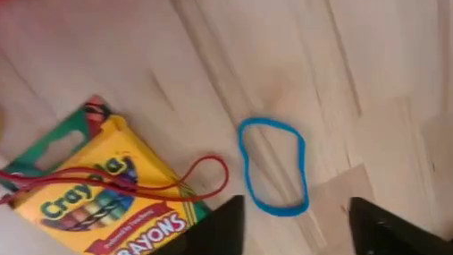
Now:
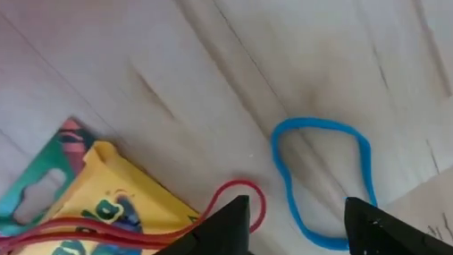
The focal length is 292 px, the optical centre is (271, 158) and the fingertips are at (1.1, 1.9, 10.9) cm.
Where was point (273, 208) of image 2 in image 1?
[234, 179]
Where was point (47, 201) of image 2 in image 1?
[65, 154]
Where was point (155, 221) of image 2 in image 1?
[148, 177]
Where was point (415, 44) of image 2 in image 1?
[340, 78]
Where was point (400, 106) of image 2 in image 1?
[328, 119]
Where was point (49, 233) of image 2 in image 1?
[65, 177]
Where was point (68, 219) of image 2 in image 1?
[83, 169]
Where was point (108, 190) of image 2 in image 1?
[117, 150]
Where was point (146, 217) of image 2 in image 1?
[142, 174]
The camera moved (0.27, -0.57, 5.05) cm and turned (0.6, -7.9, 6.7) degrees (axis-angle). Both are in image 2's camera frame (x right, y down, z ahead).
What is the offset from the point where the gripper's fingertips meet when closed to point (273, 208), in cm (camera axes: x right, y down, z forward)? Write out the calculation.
Match in image 1: (234, 179)
Lens distortion: small
Without the rotation = (234, 179) rotated by (-0.6, 7.9, -6.7) degrees = (277, 184)
Shift in y = 184 - 208 = -24 px
Pixels from centre = 184 - 158 = 26 px
Depth = (focal length · move down - pixels from centre · move ahead) / shift = (292 · (-0.57) - 26 · 5.05) / (-24) = (-166.44 - 131.3) / (-24) = -297.74 / (-24) = 12.4 cm
Right of the camera = (x - centre x) · depth / focal length = (273 - 271) · 12.4 / 292 = 0.1 cm
Down from the camera = (y - centre y) · depth / focal length = (208 - 158) · 12.4 / 292 = 2.1 cm
From the fingertips = (right, down, depth) - fingertips = (0.1, 2.1, 12.4) - (1.1, 1.9, 10.9) = (-1.0, 0.2, 1.5) cm
If I closed now, would that point be between the fingertips? maybe
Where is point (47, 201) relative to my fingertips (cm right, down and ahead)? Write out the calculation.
Match in image 1: (65, 154)
Lens distortion: small
Without the rotation = (65, 154) rotated by (-0.6, 7.9, -6.7) degrees = (121, 177)
Shift in x = 121 - 47 = 74 px
Pixels from centre = 121 - 271 = -150 px
Depth = (focal length · move right - pixels from centre · move ahead) / shift = (292 · 0.27 - (-150) · 5.05) / 74 = (78.84 - (-757.5)) / 74 = 836.34 / 74 = 11.3 cm
Right of the camera = (x - centre x) · depth / focal length = (47 - 271) · 11.3 / 292 = -8.7 cm
Down from the camera = (y - centre y) · depth / focal length = (201 - 158) · 11.3 / 292 = 1.7 cm
From the fingertips = (right, down, depth) - fingertips = (-8.7, 1.7, 11.3) - (1.1, 1.9, 10.9) = (-9.8, -0.2, 0.4) cm
If I closed now, would that point be between the fingertips? no
